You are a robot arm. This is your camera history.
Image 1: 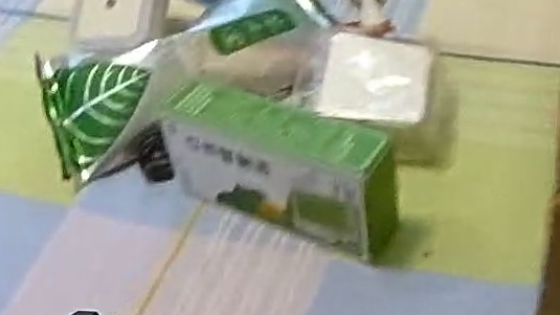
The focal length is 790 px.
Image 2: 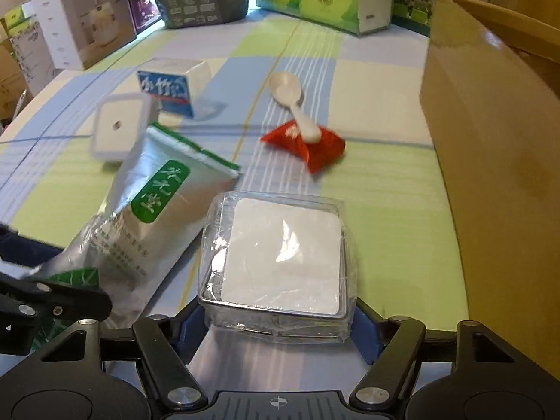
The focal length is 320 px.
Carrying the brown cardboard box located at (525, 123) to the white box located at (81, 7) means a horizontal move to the left in the frame.
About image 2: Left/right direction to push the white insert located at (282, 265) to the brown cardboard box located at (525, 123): right.
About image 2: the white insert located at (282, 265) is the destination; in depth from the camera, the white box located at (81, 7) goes closer
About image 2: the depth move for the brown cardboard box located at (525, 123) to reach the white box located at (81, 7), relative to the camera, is farther
